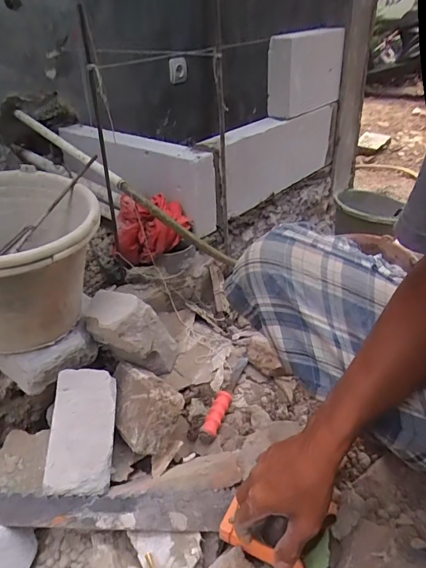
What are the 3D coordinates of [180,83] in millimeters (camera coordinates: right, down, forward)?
(-118, -727, 1524)

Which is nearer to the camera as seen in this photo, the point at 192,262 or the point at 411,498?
the point at 411,498

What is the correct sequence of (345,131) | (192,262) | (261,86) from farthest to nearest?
(261,86) > (345,131) > (192,262)

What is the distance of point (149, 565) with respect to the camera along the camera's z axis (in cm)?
55.5

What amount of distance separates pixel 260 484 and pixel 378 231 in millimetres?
856

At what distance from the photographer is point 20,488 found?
664mm

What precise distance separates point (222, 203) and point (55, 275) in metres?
0.538

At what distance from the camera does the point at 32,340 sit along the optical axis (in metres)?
0.685

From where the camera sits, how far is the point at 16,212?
761mm

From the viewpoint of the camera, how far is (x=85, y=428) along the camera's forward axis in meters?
0.679

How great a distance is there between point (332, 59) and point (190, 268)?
771 mm

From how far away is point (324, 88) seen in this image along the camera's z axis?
4.089 feet

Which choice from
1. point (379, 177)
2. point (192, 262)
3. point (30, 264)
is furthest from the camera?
point (379, 177)

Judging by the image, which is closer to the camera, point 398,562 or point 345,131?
point 398,562

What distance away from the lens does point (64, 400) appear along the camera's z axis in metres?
0.693

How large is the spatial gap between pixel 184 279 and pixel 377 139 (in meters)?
2.088

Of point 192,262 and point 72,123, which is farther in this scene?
point 72,123

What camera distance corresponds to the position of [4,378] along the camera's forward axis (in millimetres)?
749

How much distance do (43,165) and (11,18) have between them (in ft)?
1.239

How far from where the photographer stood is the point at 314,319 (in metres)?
0.513

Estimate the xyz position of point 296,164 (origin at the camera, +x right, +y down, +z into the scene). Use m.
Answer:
(0.251, -0.359, 1.263)

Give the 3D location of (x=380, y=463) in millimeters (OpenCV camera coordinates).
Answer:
(271, 290, 687)

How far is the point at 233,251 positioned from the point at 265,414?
493mm
